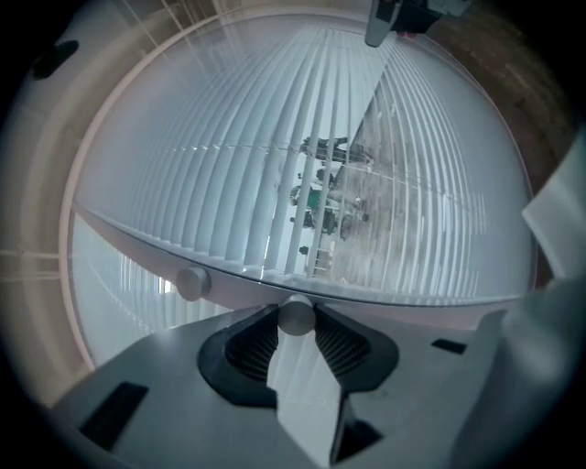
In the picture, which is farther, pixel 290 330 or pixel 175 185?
pixel 175 185

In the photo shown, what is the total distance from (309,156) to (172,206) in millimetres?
201

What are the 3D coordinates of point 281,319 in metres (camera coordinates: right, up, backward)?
(-0.010, -0.065, -0.097)

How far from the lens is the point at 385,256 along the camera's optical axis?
0.449 feet

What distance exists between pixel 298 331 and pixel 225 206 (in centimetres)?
15.1

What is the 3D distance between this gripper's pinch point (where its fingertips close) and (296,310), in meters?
0.015

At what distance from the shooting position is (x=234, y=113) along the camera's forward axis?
0.165 meters

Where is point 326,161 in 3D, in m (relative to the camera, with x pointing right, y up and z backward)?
(0.041, 0.093, -0.160)

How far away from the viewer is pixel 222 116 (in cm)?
16.5

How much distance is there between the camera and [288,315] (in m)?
0.097

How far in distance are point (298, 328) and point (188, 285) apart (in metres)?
0.119

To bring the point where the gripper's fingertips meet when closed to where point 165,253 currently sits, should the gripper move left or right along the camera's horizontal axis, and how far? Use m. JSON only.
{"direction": "left", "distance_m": 0.168}

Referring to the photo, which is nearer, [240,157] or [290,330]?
[290,330]

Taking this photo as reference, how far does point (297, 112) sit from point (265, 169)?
0.106m

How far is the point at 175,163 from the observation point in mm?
162

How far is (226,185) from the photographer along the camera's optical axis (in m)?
0.156

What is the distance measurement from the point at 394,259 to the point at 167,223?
0.980ft

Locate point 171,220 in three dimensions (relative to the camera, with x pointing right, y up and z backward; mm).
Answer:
(-172, 21, -156)

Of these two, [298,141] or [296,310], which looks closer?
[296,310]

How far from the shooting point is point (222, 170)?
15.8 centimetres

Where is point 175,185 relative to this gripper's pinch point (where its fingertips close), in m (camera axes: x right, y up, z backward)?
(-0.182, 0.127, -0.049)

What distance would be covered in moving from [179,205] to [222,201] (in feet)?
0.238

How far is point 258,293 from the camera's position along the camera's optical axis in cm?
11.9

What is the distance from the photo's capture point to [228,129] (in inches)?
6.44
